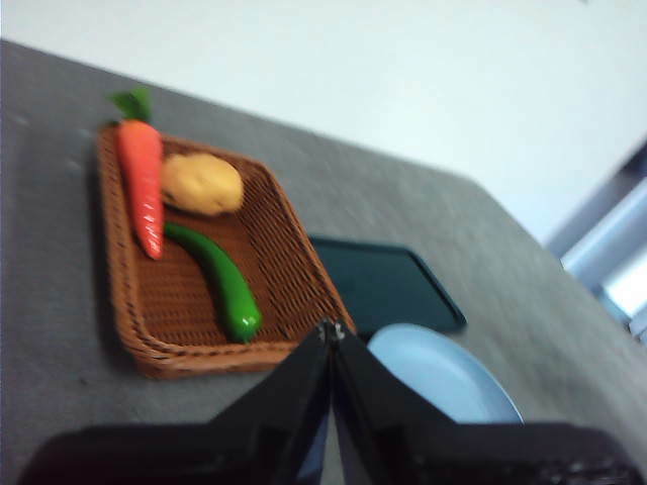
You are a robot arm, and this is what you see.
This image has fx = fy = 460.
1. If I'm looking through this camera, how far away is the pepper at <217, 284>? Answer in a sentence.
Seen from the camera, the pepper at <217, 284> lies at a depth of 15.8 inches.
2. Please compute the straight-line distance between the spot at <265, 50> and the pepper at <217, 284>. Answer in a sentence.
The estimated distance from the pepper at <217, 284> to the spot at <265, 50> is 19.9 inches.
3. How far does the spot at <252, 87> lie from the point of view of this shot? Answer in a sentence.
Looking through the camera, the spot at <252, 87> is about 31.4 inches away.
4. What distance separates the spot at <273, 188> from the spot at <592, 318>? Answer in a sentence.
The segment joining the spot at <273, 188> and the spot at <592, 318> has a length of 28.2 inches.
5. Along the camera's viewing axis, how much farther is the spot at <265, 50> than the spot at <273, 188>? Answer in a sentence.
The front-to-back separation from the spot at <273, 188> back to the spot at <265, 50> is 9.2 inches.
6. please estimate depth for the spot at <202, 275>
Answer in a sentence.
The z-distance from the camera to the spot at <202, 275> is 17.0 inches.
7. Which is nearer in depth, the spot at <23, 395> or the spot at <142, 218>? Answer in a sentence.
Of the spot at <23, 395> and the spot at <142, 218>, the lower depth value goes to the spot at <23, 395>.
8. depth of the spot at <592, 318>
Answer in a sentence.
The depth of the spot at <592, 318> is 35.4 inches.
